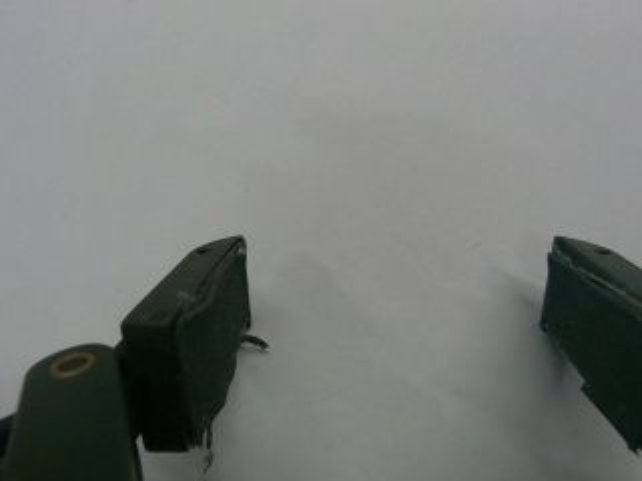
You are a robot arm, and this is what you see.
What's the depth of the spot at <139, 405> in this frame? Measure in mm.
67

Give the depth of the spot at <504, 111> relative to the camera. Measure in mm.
147

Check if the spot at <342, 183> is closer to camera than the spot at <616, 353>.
No

